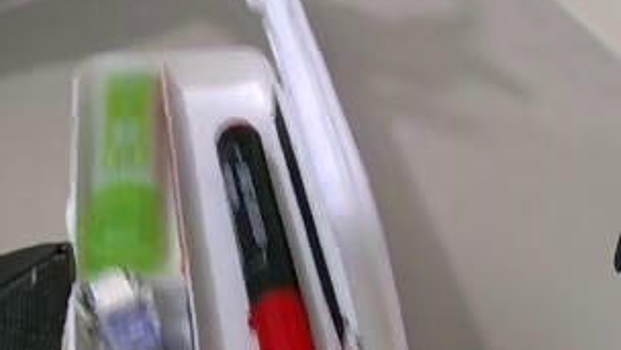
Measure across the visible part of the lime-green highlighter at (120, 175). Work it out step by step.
True span ≈ 2.6 cm
Endpoints: (90, 175), (158, 175)
Apparent span = 158 - 90 = 68 px
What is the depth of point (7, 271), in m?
0.083
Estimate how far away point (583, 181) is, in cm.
33.1
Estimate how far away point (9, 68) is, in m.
0.377
